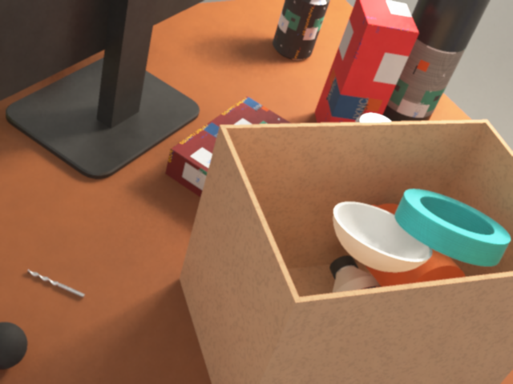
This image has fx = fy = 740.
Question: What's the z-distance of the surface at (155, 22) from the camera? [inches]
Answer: 37.2

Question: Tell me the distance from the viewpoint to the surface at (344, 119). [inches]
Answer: 40.1

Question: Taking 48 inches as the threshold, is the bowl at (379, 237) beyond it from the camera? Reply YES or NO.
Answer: NO.

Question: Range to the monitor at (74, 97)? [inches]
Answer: 38.3

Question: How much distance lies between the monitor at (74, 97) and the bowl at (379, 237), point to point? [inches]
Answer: 18.8

